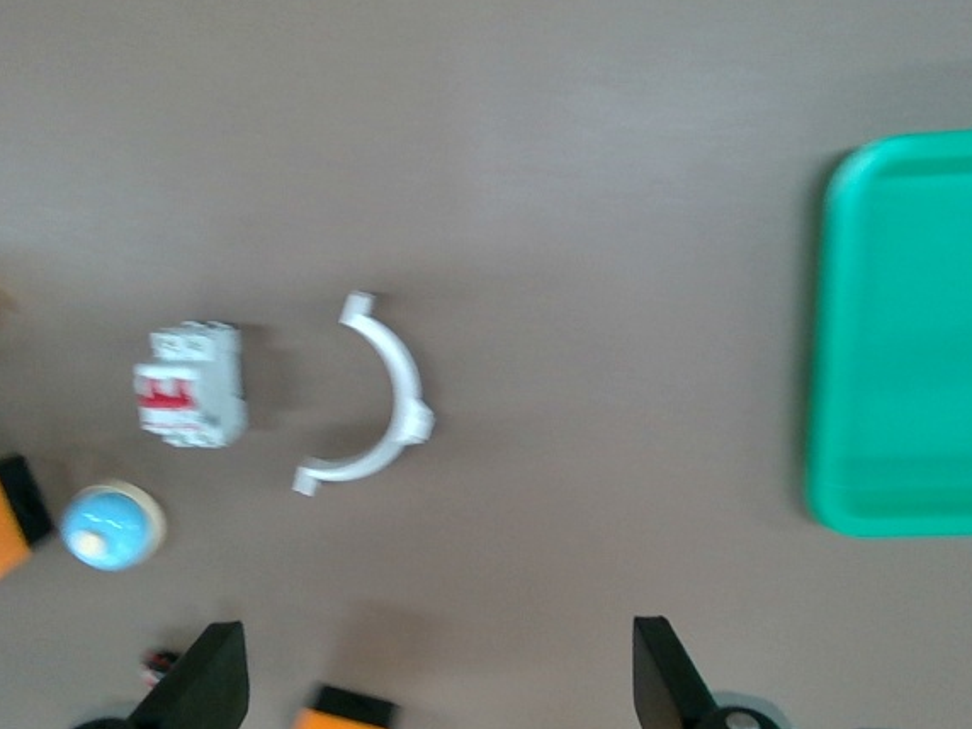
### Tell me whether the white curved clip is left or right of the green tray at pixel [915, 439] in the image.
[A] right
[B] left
B

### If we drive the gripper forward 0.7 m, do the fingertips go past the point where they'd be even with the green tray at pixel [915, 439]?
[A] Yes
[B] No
A

